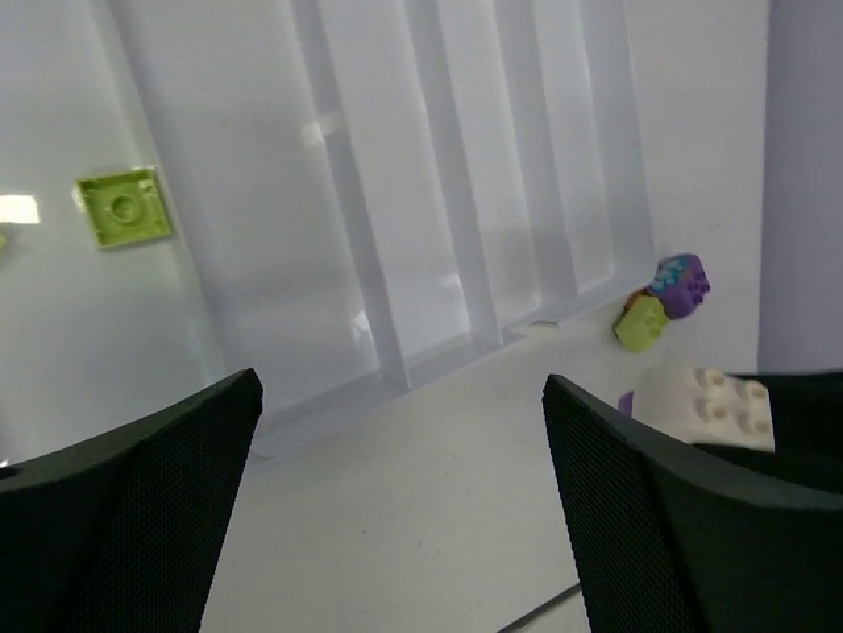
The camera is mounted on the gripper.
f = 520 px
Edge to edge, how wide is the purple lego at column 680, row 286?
0.050 meters
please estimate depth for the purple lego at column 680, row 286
0.474 meters
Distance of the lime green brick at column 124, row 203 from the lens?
0.237 meters
